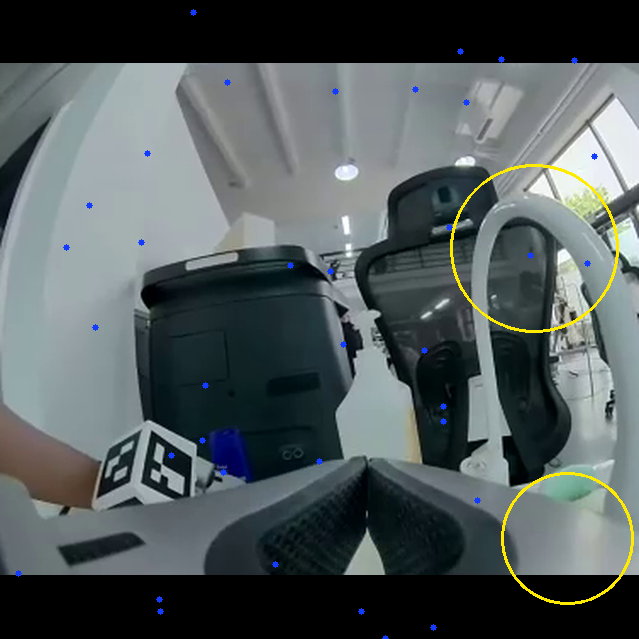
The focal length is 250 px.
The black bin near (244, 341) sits 613 millimetres from the camera.
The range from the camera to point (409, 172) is 6009 millimetres.
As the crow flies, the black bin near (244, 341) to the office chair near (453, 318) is 516 millimetres.
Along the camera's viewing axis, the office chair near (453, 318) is 583 millimetres out.
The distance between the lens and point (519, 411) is 507 millimetres.
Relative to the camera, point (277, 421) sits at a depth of 574 millimetres.
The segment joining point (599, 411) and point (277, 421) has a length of 2552 millimetres.
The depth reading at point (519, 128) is 3709 millimetres.
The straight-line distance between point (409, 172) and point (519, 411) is 7127 millimetres.
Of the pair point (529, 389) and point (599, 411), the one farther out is point (599, 411).
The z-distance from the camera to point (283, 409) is 580 millimetres.
